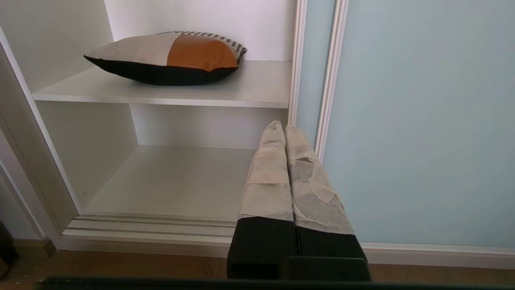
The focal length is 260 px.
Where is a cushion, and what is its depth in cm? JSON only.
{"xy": [174, 57], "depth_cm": 67.5}
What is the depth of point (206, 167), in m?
1.128
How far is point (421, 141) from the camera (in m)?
0.648
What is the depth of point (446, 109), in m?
0.604
